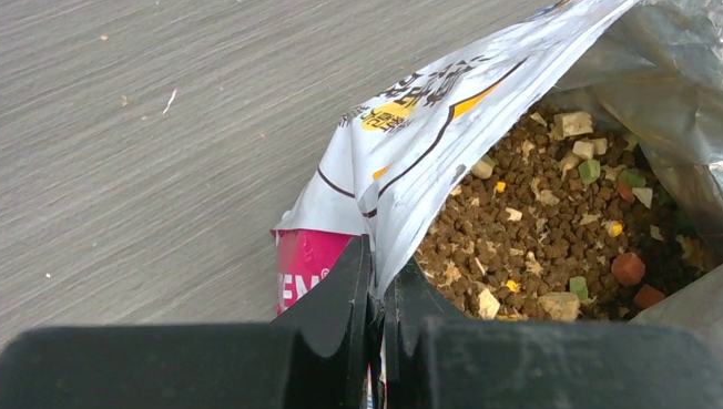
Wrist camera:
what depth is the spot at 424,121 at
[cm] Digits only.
13
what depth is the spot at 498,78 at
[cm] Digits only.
12
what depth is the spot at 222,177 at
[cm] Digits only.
39
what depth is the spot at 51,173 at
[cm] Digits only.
38
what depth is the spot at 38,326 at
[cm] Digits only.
35
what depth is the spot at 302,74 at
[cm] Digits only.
42
